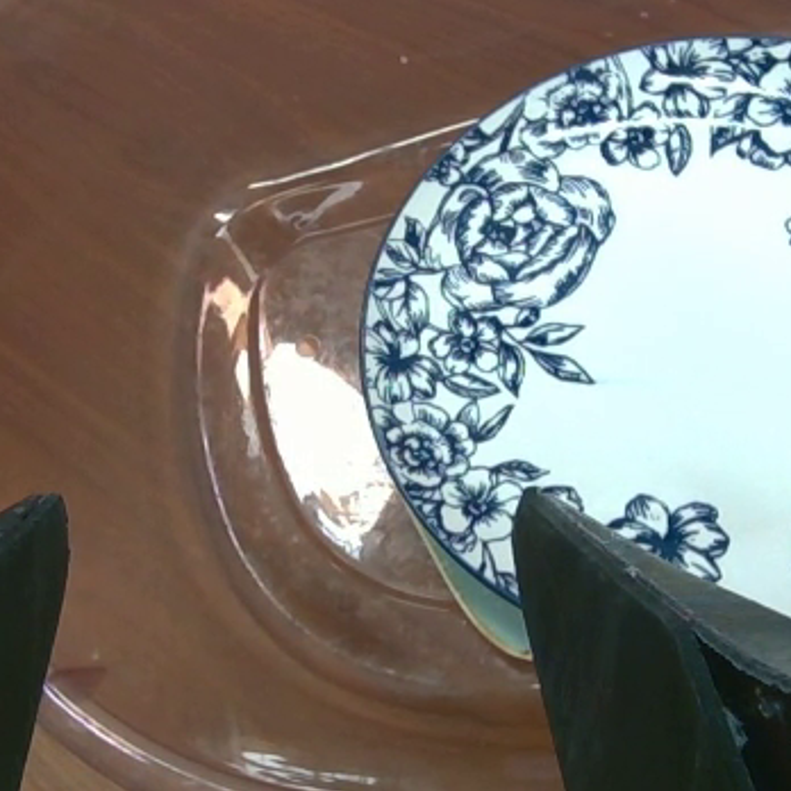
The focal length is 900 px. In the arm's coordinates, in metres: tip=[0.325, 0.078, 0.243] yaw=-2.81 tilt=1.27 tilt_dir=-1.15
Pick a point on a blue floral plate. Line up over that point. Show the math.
Blue floral plate: at (689, 298)
Where the gripper would land: (465, 655)
Gap right in the picture ≈ 0.092 m
Gap up in the picture ≈ 0.105 m
Picture right, in the arm's axes = (cos(yaw), sin(yaw)) = (cos(-2.81), sin(-2.81)) = (-0.946, -0.326)
Picture up, in the arm's axes = (-sin(yaw), cos(yaw)) = (0.326, -0.946)
Move = gap right × picture right + gap up × picture up = 0.092 × (-0.946, -0.326) + 0.105 × (0.326, -0.946) = (-0.053, -0.129) m
Goal = tip + move = (0.325, 0.078) + (-0.053, -0.129) = (0.272, -0.051) m
Distance to move = √((-0.053)² + (-0.129)²) = 0.139 m
Lined up before the move (within 0.02 m)? 0.139 ≥ 0.02, so no
